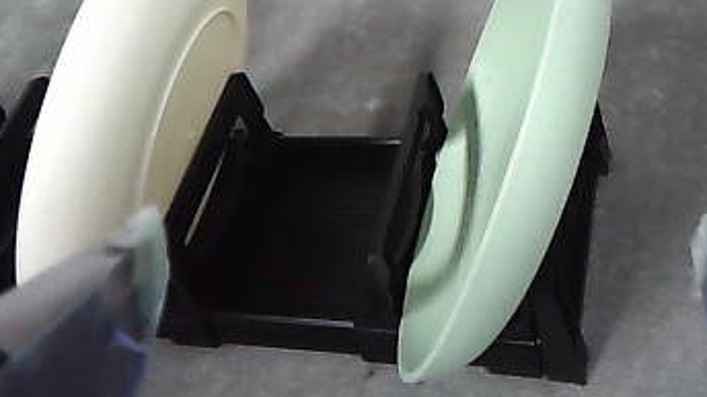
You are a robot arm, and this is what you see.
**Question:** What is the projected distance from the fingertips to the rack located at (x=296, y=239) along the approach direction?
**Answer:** 0.296m.

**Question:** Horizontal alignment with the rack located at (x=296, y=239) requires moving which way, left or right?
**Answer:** Left.

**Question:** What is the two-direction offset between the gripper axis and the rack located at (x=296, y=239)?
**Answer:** Left by 0.070m; down by 0.184m.

